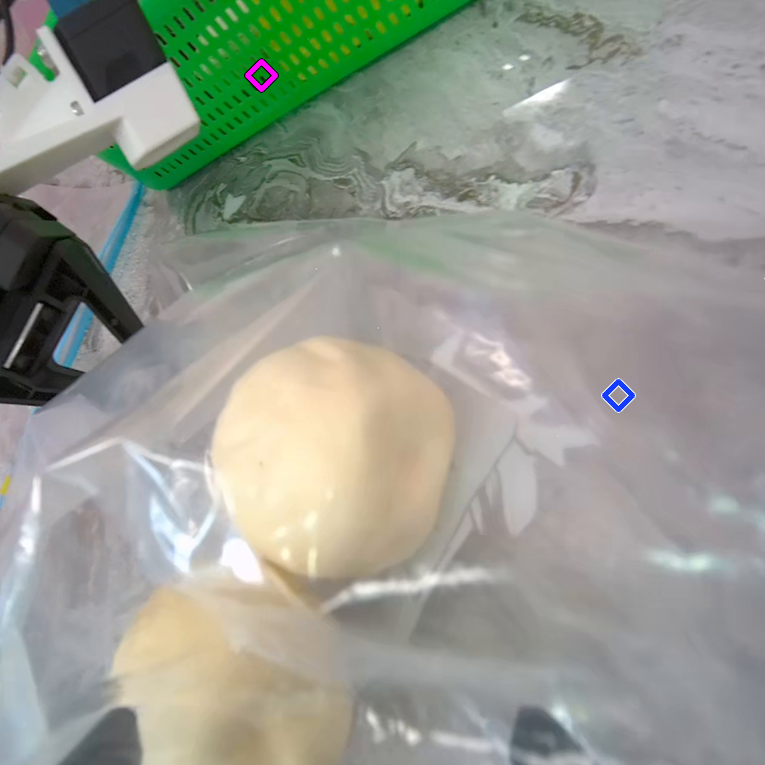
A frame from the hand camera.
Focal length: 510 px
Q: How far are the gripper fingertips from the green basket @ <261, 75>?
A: 320 mm
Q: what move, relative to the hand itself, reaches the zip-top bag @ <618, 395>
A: Right 91 mm, up 30 mm, forward 88 mm
